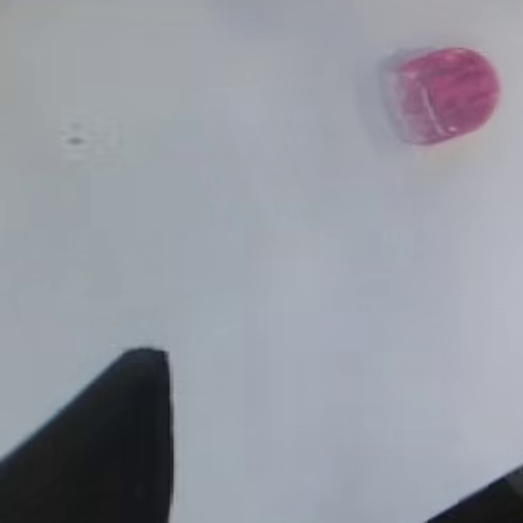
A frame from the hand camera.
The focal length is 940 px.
Input: Teleop here, how wide is the pink pencil sharpener so I can set the jaws?
Output: 44mm
Input: Please tell me the depth of the pink pencil sharpener as seen from the camera.
Output: 384mm
